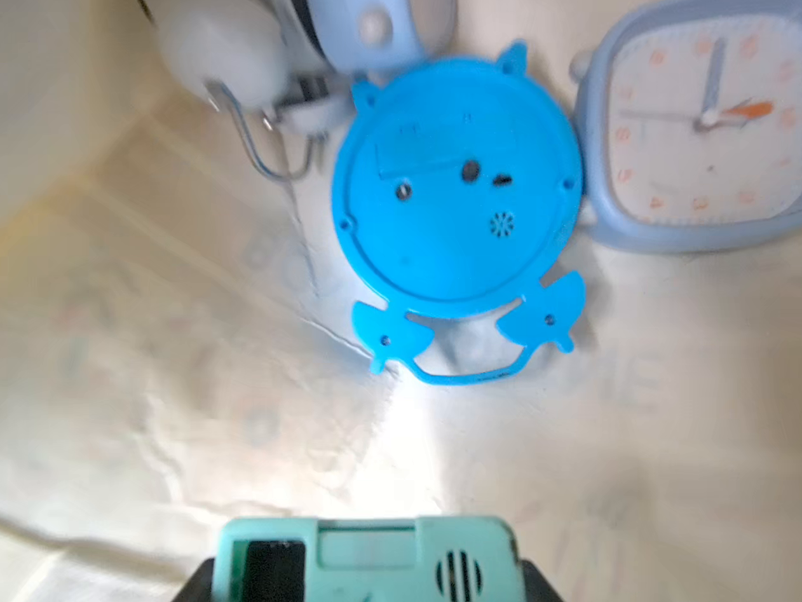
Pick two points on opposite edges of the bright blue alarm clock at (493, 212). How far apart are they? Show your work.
True size ≈ 10.1 cm
Opposite edges: (339, 242), (580, 196)
Apparent size = √((580 - 339)² + (242 - 196)²) = 245 px
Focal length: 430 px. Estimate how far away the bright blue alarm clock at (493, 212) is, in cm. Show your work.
Distance from the camera = focal length · true size / apparent size = 430 · 10.1 / 245 = 17.7 cm
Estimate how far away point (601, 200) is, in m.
0.17
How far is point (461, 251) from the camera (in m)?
0.18
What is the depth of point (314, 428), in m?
0.20
